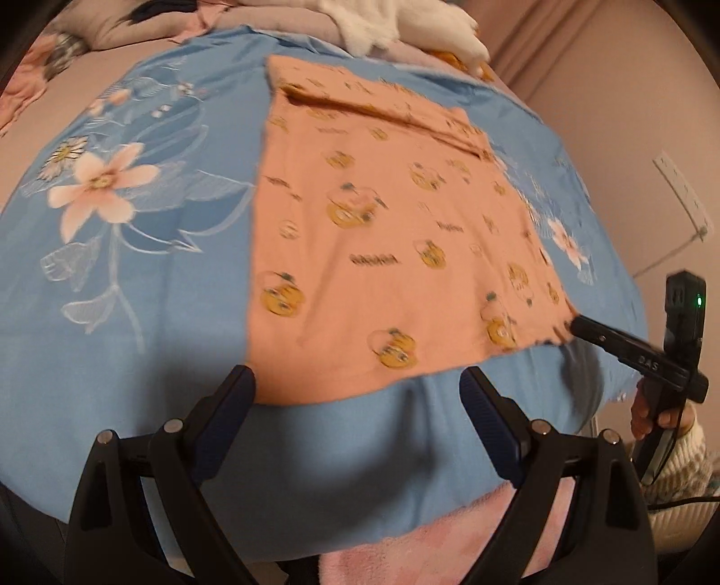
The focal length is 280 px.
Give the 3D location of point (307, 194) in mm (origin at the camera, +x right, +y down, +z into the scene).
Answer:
(-38, -71, 183)

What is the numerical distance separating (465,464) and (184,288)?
184mm

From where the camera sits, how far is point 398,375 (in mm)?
135

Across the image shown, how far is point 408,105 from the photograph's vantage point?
340 millimetres

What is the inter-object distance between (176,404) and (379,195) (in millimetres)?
196

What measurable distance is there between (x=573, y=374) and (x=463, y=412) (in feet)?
0.557

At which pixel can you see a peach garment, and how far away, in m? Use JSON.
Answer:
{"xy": [396, 216], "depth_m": 0.206}

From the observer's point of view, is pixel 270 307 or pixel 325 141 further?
pixel 325 141

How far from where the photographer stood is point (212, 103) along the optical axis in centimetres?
20.6

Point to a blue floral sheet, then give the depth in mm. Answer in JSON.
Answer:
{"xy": [134, 279], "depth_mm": 113}

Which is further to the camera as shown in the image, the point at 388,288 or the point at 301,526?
the point at 388,288

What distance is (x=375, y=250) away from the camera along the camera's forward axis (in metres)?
0.178

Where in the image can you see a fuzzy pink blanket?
[428,549]

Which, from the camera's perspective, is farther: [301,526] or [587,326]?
[587,326]

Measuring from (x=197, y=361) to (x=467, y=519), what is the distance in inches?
7.07

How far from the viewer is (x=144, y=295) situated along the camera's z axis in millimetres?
112

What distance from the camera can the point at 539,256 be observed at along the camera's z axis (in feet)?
0.934

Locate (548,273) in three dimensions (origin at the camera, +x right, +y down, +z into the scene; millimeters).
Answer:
(225, -25, 276)

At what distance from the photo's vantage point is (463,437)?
13.9 centimetres

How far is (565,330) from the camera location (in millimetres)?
234
